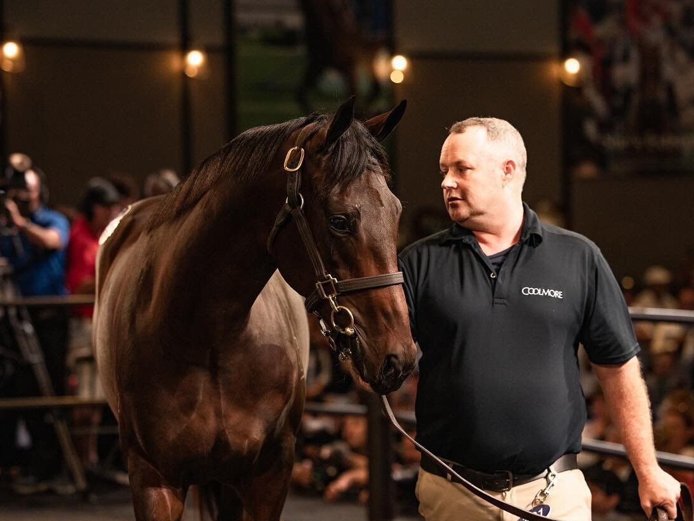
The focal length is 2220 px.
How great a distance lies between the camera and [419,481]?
5.05 metres

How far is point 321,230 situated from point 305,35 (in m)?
19.5

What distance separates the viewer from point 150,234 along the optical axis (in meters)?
5.89

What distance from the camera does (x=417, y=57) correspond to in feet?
81.0

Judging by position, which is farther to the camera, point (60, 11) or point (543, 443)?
point (60, 11)

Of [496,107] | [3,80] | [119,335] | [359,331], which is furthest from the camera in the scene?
[496,107]

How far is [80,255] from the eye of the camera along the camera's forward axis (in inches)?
492

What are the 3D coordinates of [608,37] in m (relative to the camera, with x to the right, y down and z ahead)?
(3.04, -2.60, 25.79)

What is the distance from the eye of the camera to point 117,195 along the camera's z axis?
41.5 feet

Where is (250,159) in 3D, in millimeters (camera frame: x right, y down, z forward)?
(-216, -226, 4947)

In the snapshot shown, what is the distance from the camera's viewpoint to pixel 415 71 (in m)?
24.6

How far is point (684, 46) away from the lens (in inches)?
1038

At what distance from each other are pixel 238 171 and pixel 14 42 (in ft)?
53.9

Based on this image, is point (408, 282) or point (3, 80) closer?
point (408, 282)

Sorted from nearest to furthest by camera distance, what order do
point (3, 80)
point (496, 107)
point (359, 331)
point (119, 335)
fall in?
point (359, 331) < point (119, 335) < point (3, 80) < point (496, 107)

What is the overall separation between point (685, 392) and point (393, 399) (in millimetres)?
1882

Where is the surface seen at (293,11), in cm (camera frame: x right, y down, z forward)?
(-57, -266, 2368)

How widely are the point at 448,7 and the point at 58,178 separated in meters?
5.48

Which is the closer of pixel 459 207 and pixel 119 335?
pixel 459 207

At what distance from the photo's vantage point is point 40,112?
2164 centimetres

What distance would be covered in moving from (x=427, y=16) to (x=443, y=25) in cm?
25

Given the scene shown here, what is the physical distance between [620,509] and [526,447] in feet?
17.6

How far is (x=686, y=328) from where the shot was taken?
15557 millimetres
